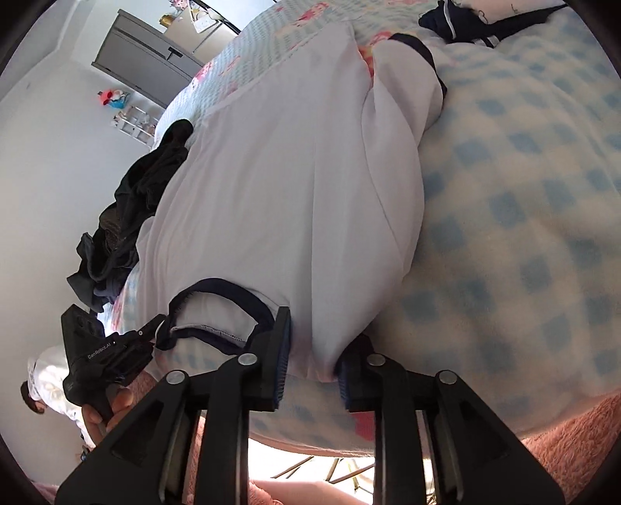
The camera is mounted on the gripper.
Tell me how far it is between pixel 214,100 and pixel 495,335. Give it in millimeters. Roughly is fine. Reply in plain English.
=> My estimate is 781 mm.
Tell me how far it is between pixel 305,366 and pixel 247,295. Give it in millimeters. Roughly is fine. Reply in plain English.
=> My estimate is 62 mm.
Tell me how far it is between pixel 431,155 and pixel 391,130. Give it in millimeters. Roughly is fine. Reply in plain English.
=> My estimate is 27 mm.
hey which is further back, pixel 114,288 or pixel 305,366
Reply in plain English.
=> Looks like pixel 114,288.
Which has more distance from the camera: pixel 495,335 or pixel 214,100? Reply in plain English.
=> The farther one is pixel 214,100.
